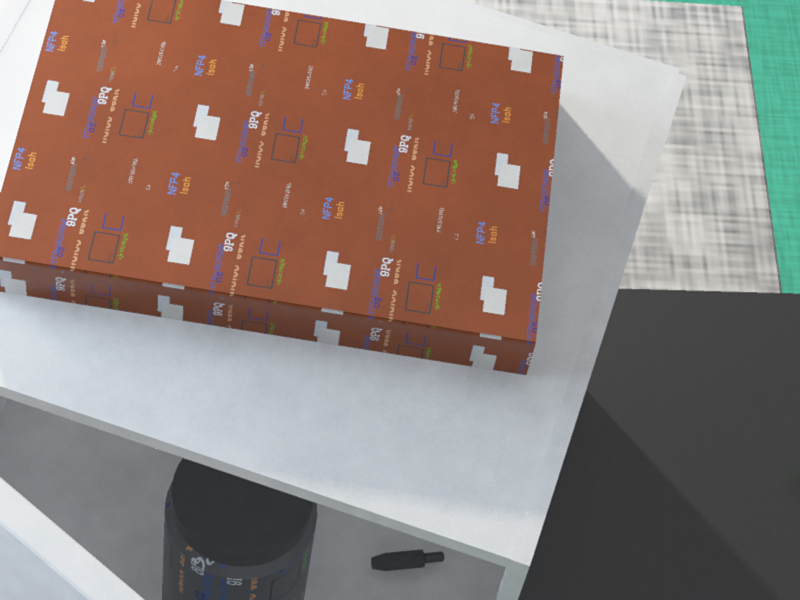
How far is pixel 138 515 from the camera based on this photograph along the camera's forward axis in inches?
43.17

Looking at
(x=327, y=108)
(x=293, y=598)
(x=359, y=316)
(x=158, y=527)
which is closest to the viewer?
(x=359, y=316)

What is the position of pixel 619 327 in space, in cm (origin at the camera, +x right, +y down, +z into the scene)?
(12.5, 1.6, 120.4)

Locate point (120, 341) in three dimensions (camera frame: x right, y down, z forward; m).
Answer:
(-0.112, 0.017, 0.846)

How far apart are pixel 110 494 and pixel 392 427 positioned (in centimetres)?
30.7

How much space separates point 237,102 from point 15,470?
12.03 inches

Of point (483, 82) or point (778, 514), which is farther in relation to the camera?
point (778, 514)

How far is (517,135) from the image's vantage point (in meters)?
0.895

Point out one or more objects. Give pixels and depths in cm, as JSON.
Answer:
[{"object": "plug", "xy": [405, 560], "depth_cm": 108.9}]

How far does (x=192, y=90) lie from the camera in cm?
89.0

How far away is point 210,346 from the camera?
84.9cm

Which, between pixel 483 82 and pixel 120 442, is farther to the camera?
pixel 120 442

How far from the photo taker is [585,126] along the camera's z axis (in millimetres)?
933

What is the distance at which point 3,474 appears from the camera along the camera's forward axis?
3.613 feet

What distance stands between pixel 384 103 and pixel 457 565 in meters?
0.303

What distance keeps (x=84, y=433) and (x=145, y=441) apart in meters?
0.301

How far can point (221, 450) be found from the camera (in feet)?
2.701

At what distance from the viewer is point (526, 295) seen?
33.48 inches
